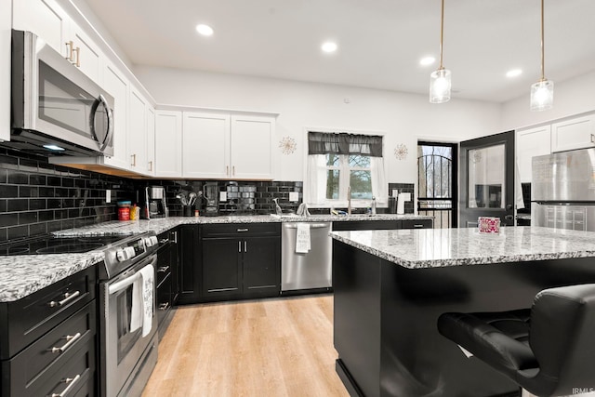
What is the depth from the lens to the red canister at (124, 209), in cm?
298.6
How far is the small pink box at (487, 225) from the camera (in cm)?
197.9
